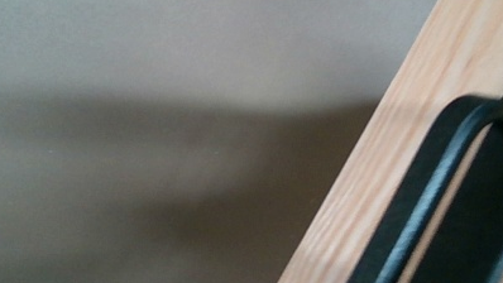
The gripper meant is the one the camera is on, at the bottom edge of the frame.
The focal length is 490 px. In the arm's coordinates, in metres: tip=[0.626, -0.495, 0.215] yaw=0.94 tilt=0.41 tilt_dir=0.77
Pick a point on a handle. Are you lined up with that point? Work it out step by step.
Handle: at (458, 209)
Spot straight below the gripper: (136, 125)
Error right in the image ≈ 0.073 m
Error up in the image ≈ 0.017 m (as if seen from straight overhead; perspective puts the point's pixel below the landing spot)
Image right, in the arm's axes = (cos(yaw), sin(yaw)) = (cos(0.94), sin(0.94)) = (0.590, 0.808)
Image up, in the arm's axes = (-sin(yaw), cos(yaw)) = (-0.808, 0.590)
Move = error right · image right + error up · image up = 0.073 · (0.590, 0.808) + 0.017 · (-0.808, 0.590) = (0.029, 0.069) m
Goal = tip + move = (0.626, -0.495) + (0.029, 0.069) = (0.655, -0.426) m
Distance to move = √(0.029² + 0.069²) = 0.075 m
Lined up (within 0.02 m)? 0.075 ≥ 0.02, so no
